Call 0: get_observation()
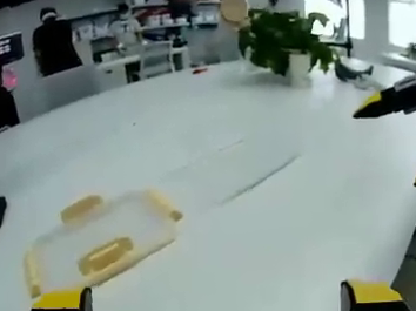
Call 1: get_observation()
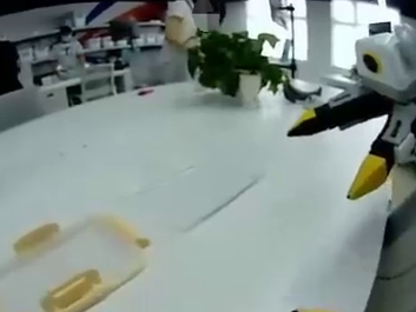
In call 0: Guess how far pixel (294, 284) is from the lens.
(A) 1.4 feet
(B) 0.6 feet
B

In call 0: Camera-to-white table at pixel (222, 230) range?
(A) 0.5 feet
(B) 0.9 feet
B

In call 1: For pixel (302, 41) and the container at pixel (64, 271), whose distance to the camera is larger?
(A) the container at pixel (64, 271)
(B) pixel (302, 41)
B

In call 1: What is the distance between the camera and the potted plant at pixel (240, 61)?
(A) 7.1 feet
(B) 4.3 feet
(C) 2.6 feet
C

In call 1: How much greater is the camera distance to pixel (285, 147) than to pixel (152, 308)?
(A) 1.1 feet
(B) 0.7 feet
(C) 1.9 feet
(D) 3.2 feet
A

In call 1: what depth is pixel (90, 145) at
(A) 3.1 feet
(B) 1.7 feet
B

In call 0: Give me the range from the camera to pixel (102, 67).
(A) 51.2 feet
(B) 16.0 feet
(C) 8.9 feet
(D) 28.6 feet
C

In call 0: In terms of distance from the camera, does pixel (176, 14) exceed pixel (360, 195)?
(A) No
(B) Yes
B

